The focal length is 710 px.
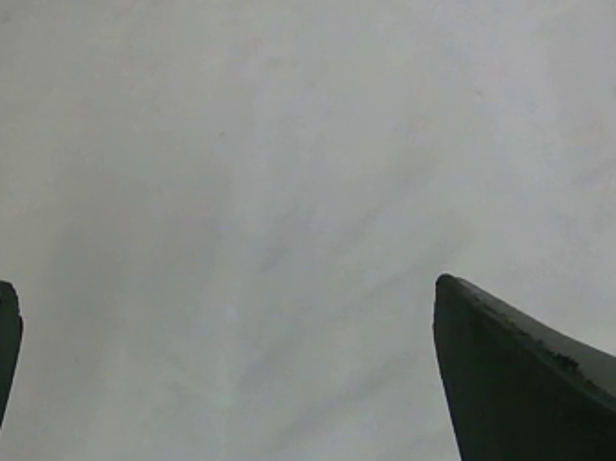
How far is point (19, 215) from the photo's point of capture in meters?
0.265

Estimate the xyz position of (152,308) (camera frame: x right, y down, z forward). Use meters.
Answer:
(-0.060, 0.030, 0.267)

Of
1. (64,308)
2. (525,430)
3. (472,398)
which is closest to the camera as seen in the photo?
(525,430)

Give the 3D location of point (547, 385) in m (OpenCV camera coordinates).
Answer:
(0.032, 0.021, 0.101)

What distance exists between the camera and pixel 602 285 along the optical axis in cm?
29.3

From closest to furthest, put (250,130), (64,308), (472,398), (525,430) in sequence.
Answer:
(525,430) → (472,398) → (64,308) → (250,130)

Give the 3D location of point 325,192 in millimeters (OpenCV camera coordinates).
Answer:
(6, -15, 283)

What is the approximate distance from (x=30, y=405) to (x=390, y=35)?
0.670ft

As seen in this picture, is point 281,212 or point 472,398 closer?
point 472,398

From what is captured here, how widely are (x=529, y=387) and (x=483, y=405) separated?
0.79 inches

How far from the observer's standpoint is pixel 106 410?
0.259 meters

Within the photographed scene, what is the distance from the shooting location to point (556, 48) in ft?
1.003

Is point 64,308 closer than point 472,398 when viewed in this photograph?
No

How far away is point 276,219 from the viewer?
0.915 ft

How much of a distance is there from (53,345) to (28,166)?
0.070 metres

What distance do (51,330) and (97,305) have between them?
0.77 inches

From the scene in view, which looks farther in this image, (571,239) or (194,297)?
(571,239)

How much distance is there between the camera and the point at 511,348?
0.112m

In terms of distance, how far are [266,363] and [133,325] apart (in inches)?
2.06

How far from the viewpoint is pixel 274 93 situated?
287 millimetres

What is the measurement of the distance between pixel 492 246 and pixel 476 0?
4.08 inches

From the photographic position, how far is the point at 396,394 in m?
0.276

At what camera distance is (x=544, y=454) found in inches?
4.03
